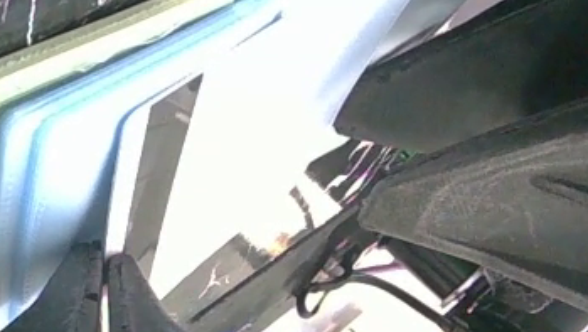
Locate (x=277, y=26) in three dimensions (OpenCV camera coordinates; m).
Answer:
(-0.004, -0.026, 0.139)

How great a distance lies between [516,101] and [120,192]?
12.9 cm

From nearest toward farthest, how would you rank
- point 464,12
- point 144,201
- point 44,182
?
point 44,182
point 144,201
point 464,12

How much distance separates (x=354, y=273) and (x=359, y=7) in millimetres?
353

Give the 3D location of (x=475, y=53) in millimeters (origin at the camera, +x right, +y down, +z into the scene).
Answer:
(46, -30, 209)

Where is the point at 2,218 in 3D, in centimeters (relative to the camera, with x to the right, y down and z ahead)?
(-4.5, 0.8, 10.6)

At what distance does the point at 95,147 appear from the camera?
0.113 m

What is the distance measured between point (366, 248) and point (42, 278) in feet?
1.276

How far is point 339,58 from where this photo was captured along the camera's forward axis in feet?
0.596

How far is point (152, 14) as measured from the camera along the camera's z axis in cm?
11.2

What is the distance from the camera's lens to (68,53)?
101mm

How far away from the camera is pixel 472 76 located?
0.699 feet

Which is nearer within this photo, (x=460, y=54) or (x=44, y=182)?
(x=44, y=182)

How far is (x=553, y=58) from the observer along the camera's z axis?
0.702 ft

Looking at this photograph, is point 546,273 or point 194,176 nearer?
point 194,176

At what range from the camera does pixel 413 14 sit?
8.33 inches

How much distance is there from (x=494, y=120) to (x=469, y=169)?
0.195ft

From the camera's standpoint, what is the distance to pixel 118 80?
10.8 cm

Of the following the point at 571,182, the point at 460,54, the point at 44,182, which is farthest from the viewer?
the point at 460,54

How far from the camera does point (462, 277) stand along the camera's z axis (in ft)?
1.582

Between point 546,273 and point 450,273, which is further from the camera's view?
point 450,273
